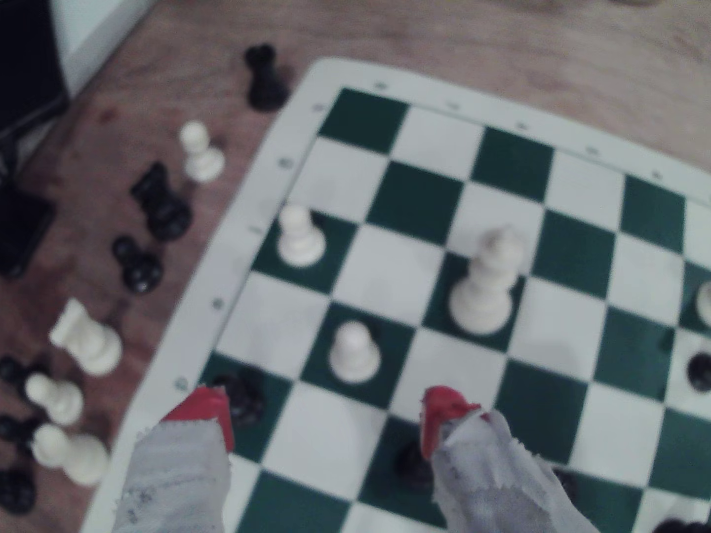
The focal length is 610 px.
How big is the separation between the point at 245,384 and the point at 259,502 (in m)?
0.04

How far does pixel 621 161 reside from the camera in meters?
0.28

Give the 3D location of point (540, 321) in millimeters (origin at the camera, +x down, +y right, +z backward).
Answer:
(22, 76, -240)

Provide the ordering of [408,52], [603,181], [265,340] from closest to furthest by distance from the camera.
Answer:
1. [265,340]
2. [603,181]
3. [408,52]

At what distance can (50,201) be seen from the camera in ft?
0.88

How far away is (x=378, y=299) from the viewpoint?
24.5cm

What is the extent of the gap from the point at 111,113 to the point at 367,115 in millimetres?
138

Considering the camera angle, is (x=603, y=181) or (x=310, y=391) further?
(x=603, y=181)

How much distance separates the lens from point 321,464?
21.6cm

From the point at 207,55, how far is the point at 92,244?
0.409 ft

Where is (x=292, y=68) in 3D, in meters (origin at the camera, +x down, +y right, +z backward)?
(-0.104, -0.033, -0.303)

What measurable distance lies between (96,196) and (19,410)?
112mm

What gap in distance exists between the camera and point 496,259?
194 millimetres

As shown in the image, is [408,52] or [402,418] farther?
[408,52]

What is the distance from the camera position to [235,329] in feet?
0.79

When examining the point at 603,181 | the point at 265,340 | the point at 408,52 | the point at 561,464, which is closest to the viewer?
the point at 561,464

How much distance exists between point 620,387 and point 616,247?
0.214ft

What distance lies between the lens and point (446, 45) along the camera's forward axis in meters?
0.31

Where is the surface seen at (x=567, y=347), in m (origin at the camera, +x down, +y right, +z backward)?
(0.033, 0.086, -0.234)

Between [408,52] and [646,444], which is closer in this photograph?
[646,444]

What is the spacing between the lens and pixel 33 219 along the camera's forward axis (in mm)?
262

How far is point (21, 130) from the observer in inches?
11.30
